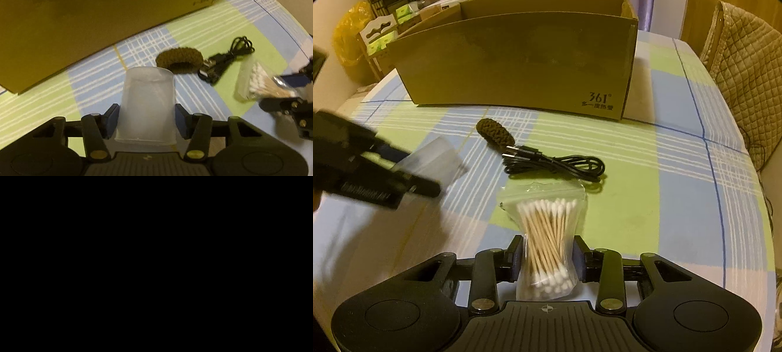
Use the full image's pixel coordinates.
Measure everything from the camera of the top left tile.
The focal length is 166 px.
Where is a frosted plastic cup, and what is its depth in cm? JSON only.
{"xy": [146, 104], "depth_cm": 13.6}
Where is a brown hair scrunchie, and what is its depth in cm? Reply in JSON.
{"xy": [180, 59], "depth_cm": 16.6}
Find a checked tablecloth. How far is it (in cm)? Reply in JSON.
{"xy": [229, 30], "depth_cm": 22.6}
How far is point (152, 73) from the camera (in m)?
0.153
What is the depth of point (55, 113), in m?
0.162
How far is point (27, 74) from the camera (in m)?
0.156
